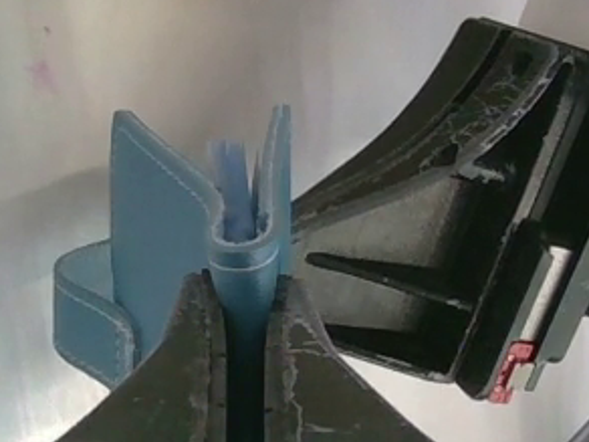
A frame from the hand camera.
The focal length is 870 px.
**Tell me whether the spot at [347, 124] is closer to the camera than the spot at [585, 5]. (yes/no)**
No.

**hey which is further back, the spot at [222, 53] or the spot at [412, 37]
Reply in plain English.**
Probably the spot at [412, 37].

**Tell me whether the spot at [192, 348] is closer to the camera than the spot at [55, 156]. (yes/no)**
Yes.

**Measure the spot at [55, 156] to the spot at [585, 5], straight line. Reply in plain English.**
Roughly 15.8 centimetres.

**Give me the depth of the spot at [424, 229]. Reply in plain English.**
Approximately 25.0 centimetres.

